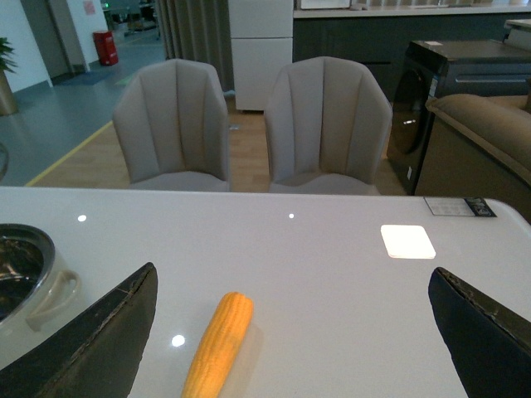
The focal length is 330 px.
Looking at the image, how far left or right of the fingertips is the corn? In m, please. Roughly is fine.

0.07 m left, approximately.

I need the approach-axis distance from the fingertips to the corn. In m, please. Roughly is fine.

0.19 m from the fingertips.

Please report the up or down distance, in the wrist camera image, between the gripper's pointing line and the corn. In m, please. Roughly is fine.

Should be 0.29 m down.

